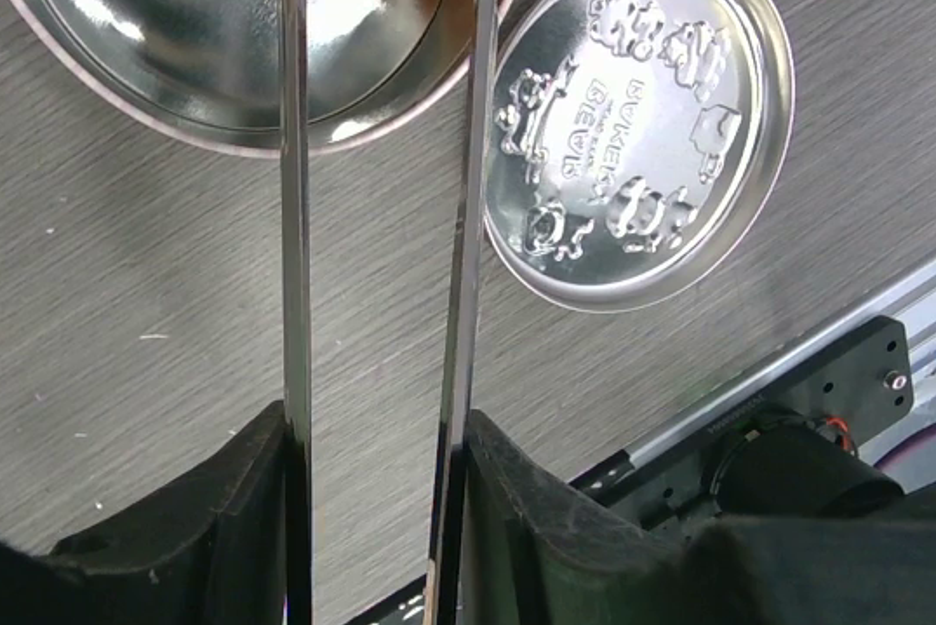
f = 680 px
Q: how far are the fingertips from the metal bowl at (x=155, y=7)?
~14.7 centimetres
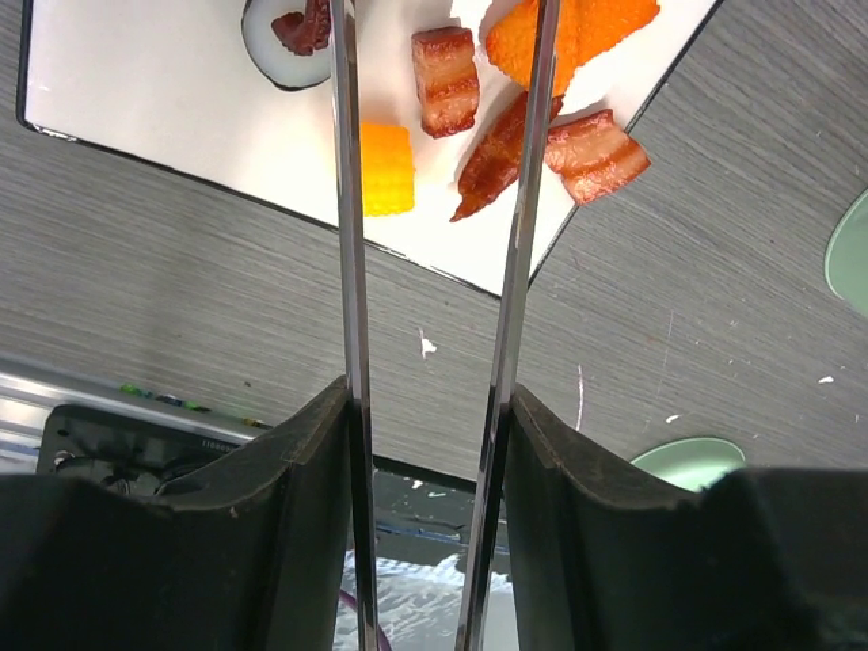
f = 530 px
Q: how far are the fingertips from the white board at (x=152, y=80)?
~14.8 centimetres
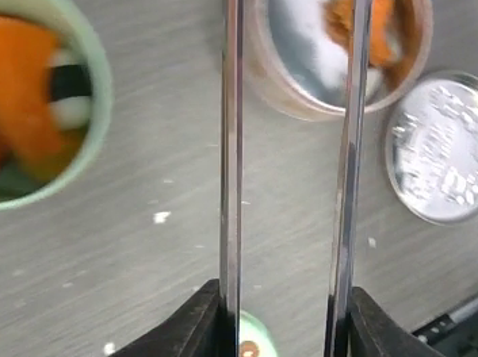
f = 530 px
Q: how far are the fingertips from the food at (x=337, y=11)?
~34.3 centimetres
